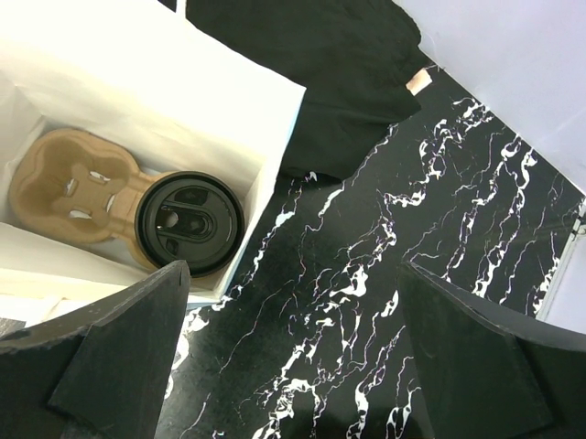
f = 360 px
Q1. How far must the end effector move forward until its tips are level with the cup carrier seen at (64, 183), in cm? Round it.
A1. 20 cm.

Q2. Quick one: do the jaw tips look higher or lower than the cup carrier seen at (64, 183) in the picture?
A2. Lower.

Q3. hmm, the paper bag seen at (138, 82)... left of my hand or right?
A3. Left.

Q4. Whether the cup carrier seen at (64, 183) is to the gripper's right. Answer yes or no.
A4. No.

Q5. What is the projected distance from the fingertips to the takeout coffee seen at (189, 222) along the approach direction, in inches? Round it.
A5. 4 in.

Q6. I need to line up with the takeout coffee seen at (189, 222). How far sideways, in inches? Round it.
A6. 3 in to the left.

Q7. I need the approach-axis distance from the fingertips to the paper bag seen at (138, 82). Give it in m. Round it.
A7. 0.15 m.

